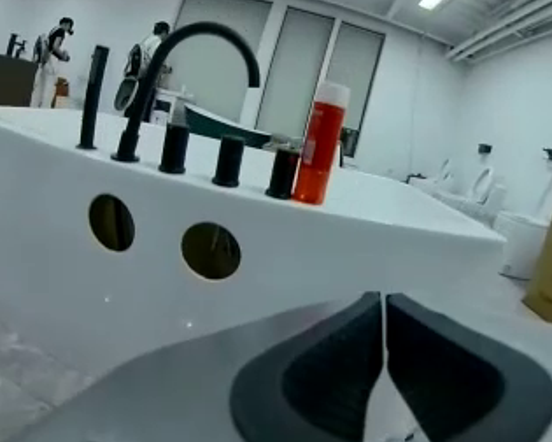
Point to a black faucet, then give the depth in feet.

(x=146, y=93), 1.6 ft

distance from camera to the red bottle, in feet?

About 1.4 ft.

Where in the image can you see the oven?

I don't see the oven anywhere in the frame.

